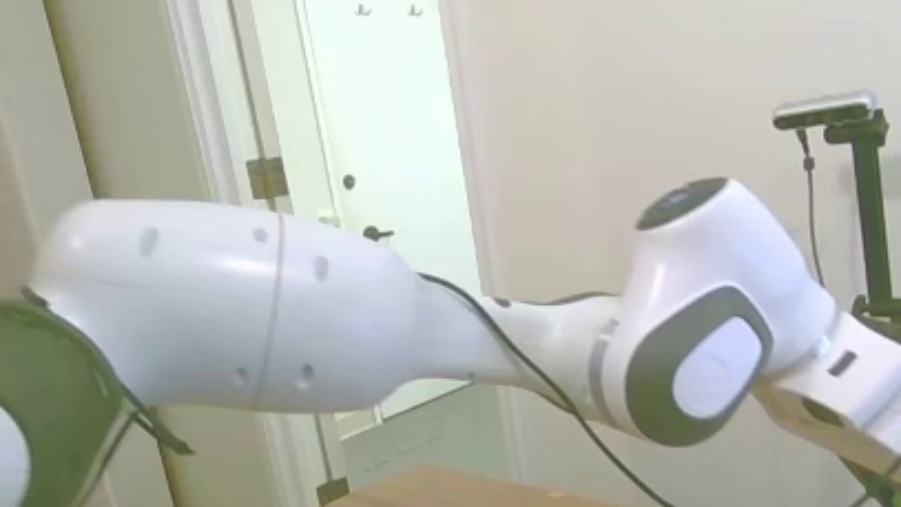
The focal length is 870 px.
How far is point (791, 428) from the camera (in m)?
0.727
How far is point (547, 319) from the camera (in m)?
0.638
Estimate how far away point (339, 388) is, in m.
0.458
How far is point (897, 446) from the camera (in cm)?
56.2
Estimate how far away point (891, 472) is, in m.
0.613
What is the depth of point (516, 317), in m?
0.622
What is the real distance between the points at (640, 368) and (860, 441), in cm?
19.0
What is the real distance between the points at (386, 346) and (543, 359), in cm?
19.2
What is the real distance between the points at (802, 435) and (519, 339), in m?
0.259
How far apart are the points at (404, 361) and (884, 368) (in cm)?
31.0
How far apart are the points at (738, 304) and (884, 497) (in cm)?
25.9
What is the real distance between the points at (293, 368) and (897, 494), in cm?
46.2
